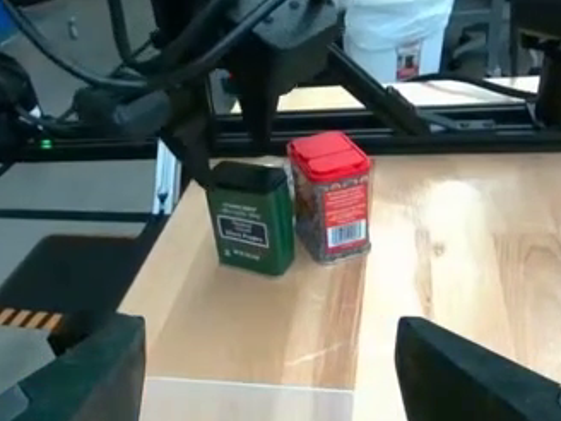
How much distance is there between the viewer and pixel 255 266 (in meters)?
0.434

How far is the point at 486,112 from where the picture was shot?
1.944 feet

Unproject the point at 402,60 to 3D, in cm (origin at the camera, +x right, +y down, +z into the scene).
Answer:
(48.1, -59.9, 232.8)

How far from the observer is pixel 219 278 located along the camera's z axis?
437 millimetres

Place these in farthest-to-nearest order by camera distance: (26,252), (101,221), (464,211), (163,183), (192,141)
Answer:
(101,221) > (26,252) > (163,183) > (464,211) > (192,141)

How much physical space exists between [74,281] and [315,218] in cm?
155.9

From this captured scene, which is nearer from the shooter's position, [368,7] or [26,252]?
[26,252]

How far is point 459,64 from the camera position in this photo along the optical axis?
2.744 metres

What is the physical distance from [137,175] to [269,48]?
226.8 cm

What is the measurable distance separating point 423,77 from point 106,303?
50.2 cm

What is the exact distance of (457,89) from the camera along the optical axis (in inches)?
26.83

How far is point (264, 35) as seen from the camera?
0.300 meters

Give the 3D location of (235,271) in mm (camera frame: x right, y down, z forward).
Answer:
(-37, 49, 442)

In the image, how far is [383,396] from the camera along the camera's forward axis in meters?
0.332

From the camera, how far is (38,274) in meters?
1.846

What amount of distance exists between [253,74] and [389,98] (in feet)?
0.747

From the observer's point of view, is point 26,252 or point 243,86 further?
point 26,252

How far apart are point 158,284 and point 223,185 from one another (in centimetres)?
10.2

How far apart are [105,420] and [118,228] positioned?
6.981ft

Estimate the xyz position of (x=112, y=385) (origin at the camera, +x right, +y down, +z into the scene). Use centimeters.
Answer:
(-2.5, 2.6, 7.8)

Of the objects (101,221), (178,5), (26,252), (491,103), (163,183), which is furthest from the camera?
(101,221)

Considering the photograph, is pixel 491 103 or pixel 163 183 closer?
pixel 163 183

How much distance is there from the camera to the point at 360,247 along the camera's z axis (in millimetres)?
439
